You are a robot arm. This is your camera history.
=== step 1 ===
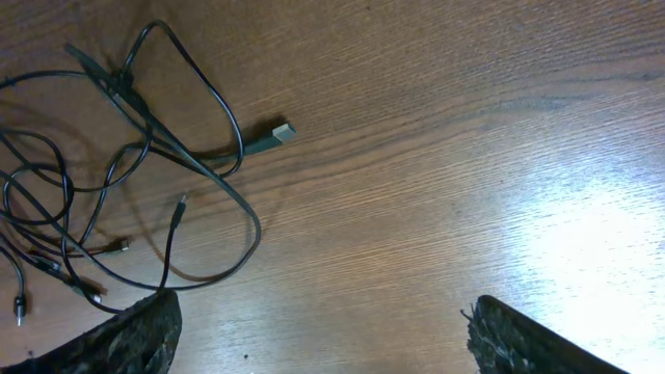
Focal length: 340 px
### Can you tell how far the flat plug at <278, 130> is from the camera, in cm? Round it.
25 cm

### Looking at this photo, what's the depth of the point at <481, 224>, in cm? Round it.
25 cm

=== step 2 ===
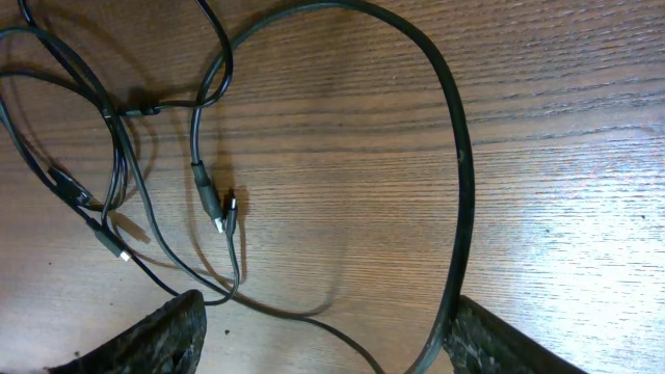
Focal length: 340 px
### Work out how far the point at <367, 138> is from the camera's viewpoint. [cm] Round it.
16 cm

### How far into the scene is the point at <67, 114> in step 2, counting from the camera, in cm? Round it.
22 cm

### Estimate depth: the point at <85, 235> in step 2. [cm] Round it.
28 cm

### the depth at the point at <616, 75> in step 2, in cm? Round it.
12 cm

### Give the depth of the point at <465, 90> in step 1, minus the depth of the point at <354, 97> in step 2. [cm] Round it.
6 cm

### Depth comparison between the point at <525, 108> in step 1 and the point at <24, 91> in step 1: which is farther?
the point at <24, 91> in step 1

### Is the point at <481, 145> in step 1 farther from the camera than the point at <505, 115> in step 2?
yes

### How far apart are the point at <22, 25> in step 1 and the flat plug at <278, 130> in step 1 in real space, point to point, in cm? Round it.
21 cm

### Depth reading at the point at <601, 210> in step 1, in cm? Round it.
23 cm

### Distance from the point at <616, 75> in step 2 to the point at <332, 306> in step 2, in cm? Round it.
19 cm

